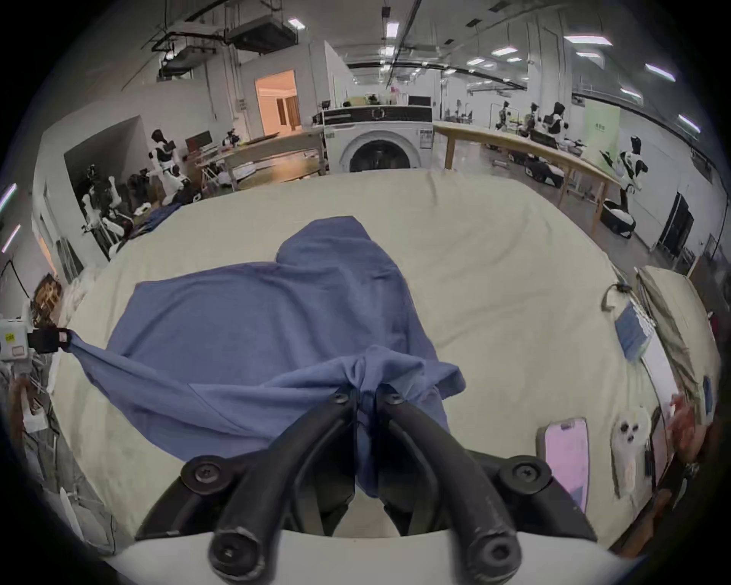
point [245, 129] / point [450, 354] distance (inches) ... 267.4
lens-to-point [353, 119] distance (inches) ... 35.2
point [325, 190] camera range (inches) ... 24.6
